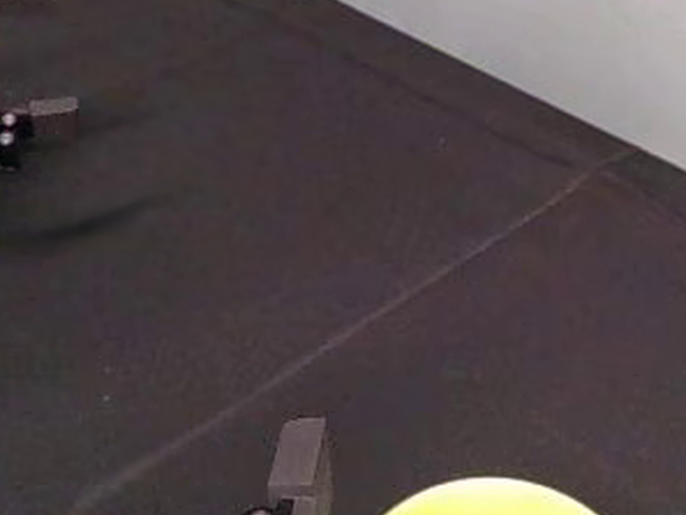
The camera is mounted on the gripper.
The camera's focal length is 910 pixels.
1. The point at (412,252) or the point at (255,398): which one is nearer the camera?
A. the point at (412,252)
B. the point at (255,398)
B
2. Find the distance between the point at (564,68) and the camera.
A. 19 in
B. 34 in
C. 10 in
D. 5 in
B
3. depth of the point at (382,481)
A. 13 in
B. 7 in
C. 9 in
A
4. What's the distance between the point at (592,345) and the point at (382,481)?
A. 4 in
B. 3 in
A
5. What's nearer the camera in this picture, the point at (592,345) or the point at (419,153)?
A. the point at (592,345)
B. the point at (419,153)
A
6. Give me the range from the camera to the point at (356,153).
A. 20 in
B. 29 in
A
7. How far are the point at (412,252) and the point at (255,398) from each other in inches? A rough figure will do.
4 in
